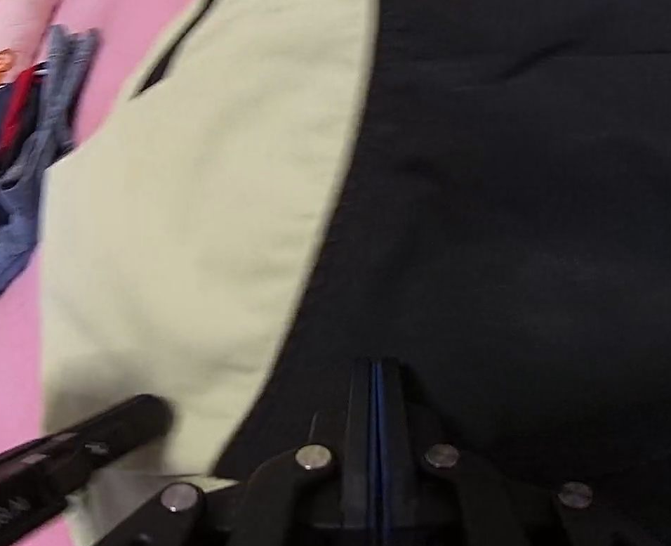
<question>So how far away from us is the spot at pixel (81, 224) in this picture?</question>
<answer>In camera coordinates, the spot at pixel (81, 224) has a depth of 23.7 cm.</answer>
<question>In this image, which is closer: the spot at pixel (375, 206) or the spot at pixel (351, 478)?</question>
<answer>Of the spot at pixel (375, 206) and the spot at pixel (351, 478), the shallower in depth is the spot at pixel (351, 478).</answer>
<question>I want to know how far the spot at pixel (184, 487) is from the camera.</question>
<answer>Measured from the camera, the spot at pixel (184, 487) is 7.0 cm away.</answer>
<question>Let me know the depth of the spot at pixel (445, 473).</question>
<answer>Relative to the camera, the spot at pixel (445, 473) sits at a depth of 7.1 cm.</answer>
<question>In terms of distance from the camera, does the spot at pixel (375, 241) exceed the spot at pixel (648, 388)? Return a boolean.</question>
<answer>True</answer>
